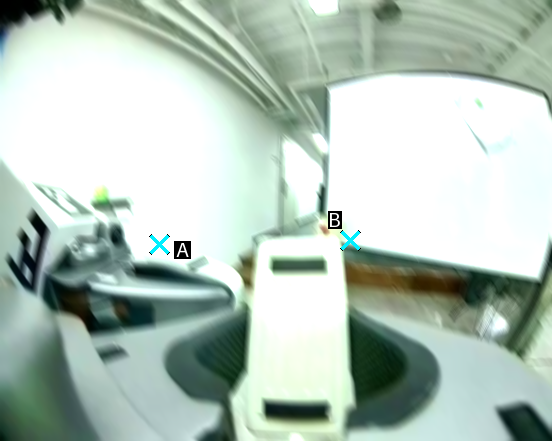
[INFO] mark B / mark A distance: 1.615 m
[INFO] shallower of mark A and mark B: Mark B
